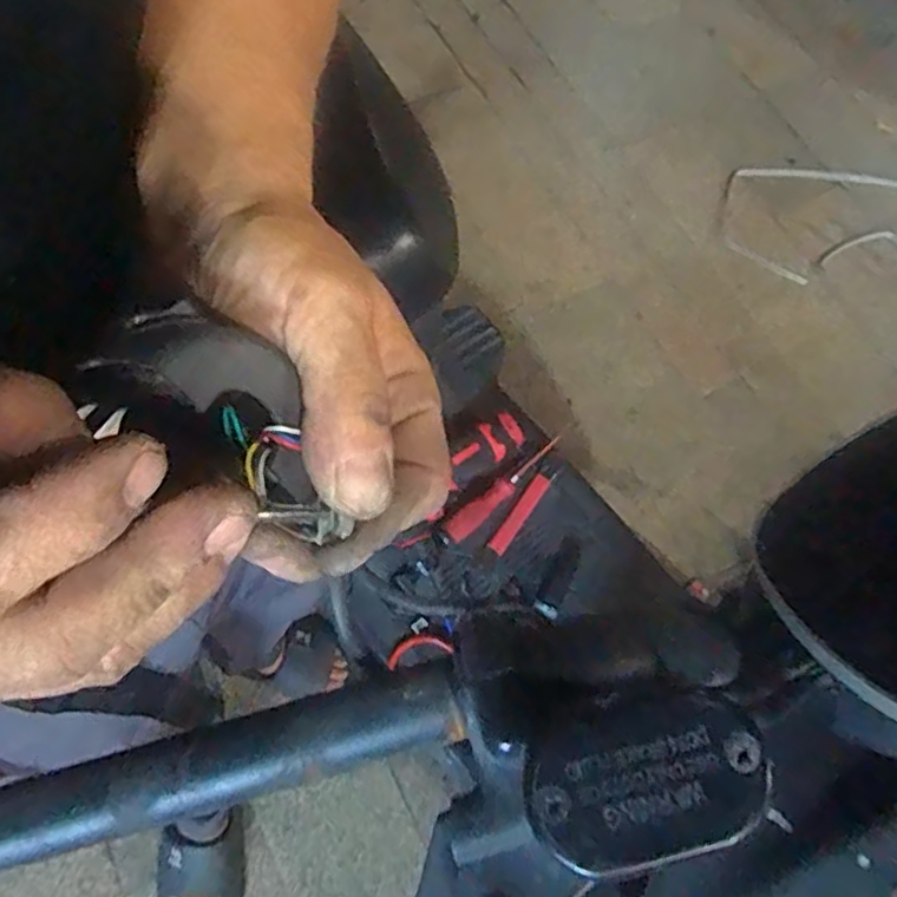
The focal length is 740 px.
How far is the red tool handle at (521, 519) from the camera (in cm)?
91.0
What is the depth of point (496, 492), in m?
0.891
